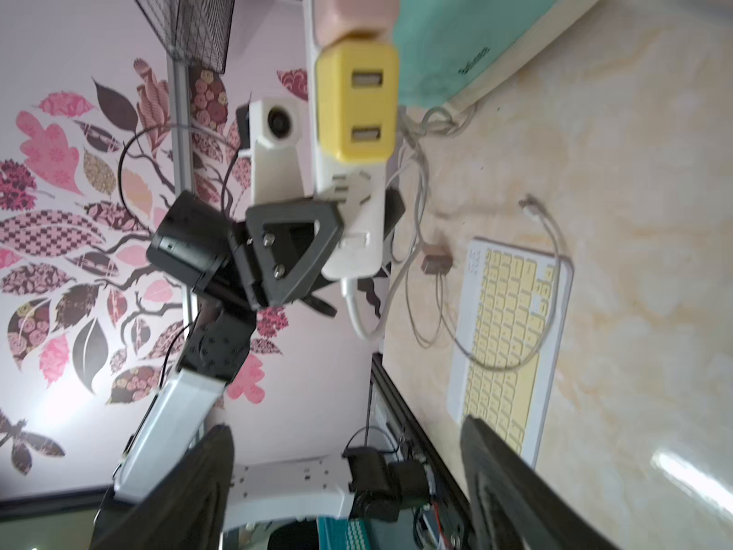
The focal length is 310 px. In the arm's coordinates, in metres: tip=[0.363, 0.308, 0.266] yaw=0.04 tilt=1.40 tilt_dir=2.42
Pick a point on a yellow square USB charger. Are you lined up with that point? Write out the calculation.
Yellow square USB charger: pixel (355, 103)
Where the gripper would land if lowered vertically: right of the picture
Error right in the picture ≈ 0.008 m, after correcting for the viewing angle (in raw pixels, the point is left of the landing spot)
Error up in the picture ≈ 0.111 m
Picture right, in the arm's axes = (cos(yaw), sin(yaw)) = (cos(0.04), sin(0.04)) = (0.999, 0.040)
Picture up, in the arm's axes = (-sin(yaw), cos(yaw)) = (-0.040, 0.999)
Move = error right × picture right + error up × picture up = 0.008 × (0.999, 0.040) + 0.111 × (-0.040, 0.999) = (0.004, 0.111) m
Target = tip + move = (0.363, 0.308) + (0.004, 0.111) = (0.367, 0.419) m
Distance to move = √(0.004² + 0.111²) = 0.111 m
Lined up (within 0.02 m)? 0.111 ≥ 0.02, so no
